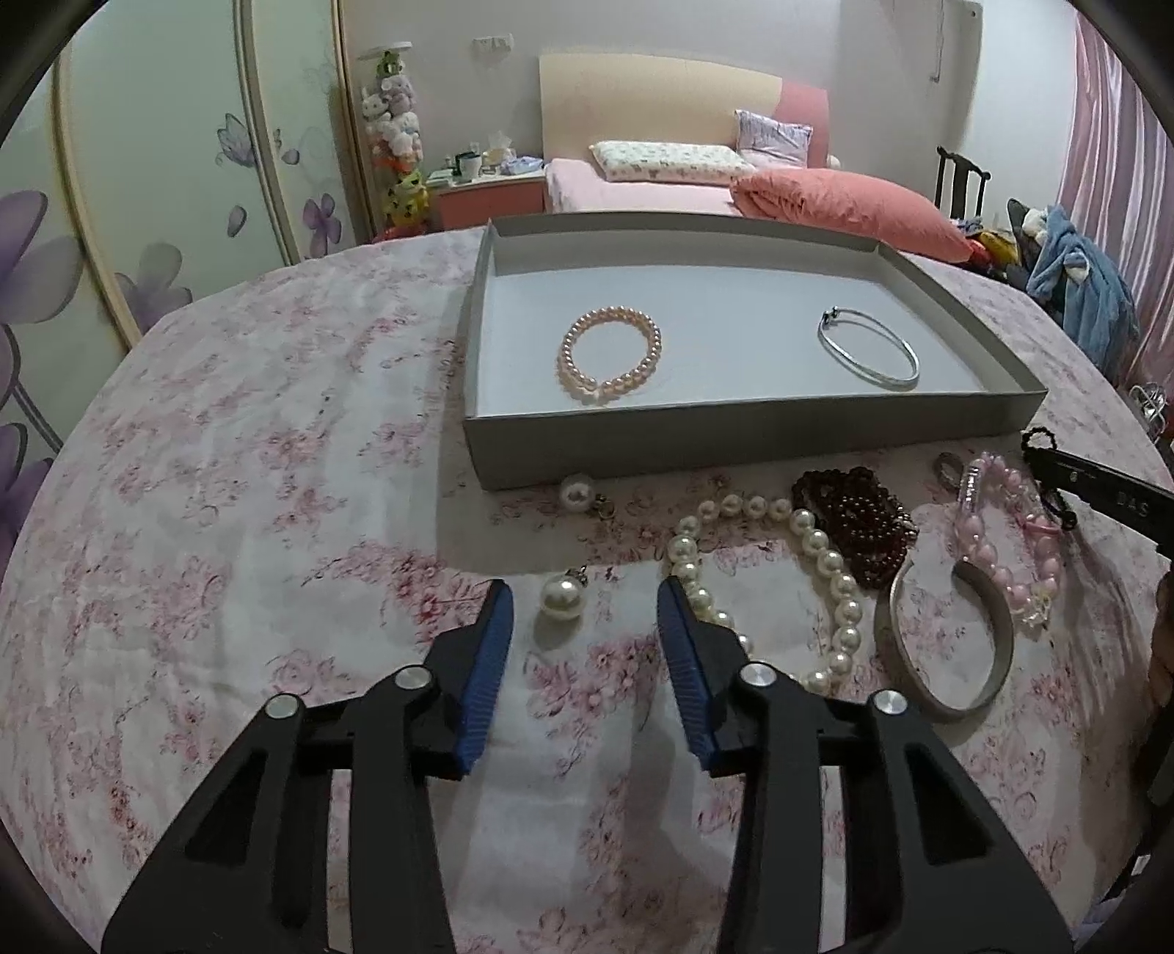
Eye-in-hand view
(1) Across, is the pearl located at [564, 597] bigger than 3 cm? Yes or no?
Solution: no
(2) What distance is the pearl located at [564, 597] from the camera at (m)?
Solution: 0.126 m
